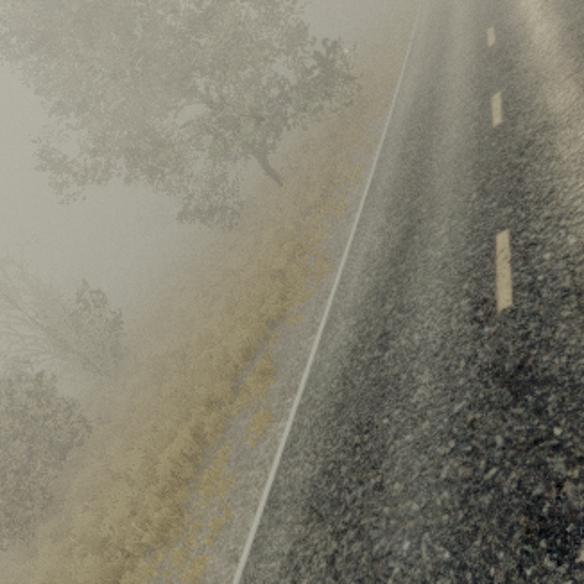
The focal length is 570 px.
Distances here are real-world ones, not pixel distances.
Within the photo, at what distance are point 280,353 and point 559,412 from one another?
688 cm

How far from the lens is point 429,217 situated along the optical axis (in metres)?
9.40

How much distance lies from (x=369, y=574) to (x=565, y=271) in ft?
11.1

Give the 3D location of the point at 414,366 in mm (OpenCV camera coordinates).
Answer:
(1379, 846, 6678)

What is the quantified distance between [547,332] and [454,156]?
19.1 ft

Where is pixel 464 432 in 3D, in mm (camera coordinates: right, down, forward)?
(1530, 1258, 5283)

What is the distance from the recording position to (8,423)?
16.3 meters

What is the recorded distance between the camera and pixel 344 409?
7.29 metres

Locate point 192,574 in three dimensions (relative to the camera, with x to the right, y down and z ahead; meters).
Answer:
(-1.34, 3.73, 7.58)

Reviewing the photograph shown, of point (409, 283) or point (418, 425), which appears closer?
point (418, 425)

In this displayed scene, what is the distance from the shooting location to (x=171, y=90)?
25.3 metres

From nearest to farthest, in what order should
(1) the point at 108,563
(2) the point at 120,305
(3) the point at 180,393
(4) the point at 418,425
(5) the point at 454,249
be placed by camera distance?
(4) the point at 418,425 → (5) the point at 454,249 → (1) the point at 108,563 → (3) the point at 180,393 → (2) the point at 120,305

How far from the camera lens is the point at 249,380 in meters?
10.9

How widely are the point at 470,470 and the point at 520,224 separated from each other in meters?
3.37

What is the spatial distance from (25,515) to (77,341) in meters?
9.32

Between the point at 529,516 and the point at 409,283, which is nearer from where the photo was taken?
the point at 529,516

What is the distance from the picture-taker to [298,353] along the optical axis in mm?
10389

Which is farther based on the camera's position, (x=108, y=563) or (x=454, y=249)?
(x=108, y=563)

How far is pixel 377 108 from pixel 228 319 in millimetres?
10580

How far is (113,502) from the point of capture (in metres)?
12.3

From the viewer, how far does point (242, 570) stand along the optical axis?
665cm

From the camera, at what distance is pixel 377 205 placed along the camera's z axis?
1223 centimetres

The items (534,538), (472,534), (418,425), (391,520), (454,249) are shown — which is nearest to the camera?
(534,538)
